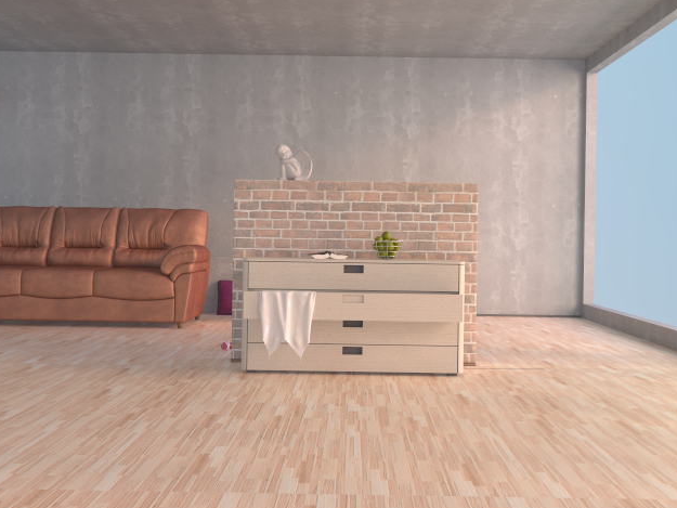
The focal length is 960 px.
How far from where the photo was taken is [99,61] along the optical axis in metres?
9.22

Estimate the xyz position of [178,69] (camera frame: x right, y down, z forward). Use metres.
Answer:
(-1.54, -1.77, 9.21)

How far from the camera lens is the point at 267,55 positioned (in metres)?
9.19

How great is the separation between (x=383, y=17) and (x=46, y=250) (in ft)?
11.2

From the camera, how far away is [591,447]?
3394 millimetres

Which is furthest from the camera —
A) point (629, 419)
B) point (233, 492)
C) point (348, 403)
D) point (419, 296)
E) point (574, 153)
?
point (574, 153)

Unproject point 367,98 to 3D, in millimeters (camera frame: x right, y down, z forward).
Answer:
(280, -1495, 9180)

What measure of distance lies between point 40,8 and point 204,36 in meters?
1.47

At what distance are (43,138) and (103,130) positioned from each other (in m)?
0.58

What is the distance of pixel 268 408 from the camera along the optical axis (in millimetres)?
4078

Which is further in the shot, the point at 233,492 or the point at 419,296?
the point at 419,296

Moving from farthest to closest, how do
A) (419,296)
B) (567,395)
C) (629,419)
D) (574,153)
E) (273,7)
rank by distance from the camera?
(574,153) > (273,7) > (419,296) > (567,395) > (629,419)

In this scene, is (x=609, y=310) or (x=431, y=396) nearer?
(x=431, y=396)

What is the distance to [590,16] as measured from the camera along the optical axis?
24.2 feet

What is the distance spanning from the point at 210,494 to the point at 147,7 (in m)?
5.39

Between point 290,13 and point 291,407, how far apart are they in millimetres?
4199

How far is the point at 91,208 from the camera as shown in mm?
8338

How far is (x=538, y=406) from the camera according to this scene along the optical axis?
4220mm

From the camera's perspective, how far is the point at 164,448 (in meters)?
3.29

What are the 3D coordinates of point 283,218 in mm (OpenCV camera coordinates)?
(-319, -207, 5557)

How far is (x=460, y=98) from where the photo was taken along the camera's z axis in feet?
30.1

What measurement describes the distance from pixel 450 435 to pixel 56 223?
554cm

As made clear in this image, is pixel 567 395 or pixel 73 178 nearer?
pixel 567 395
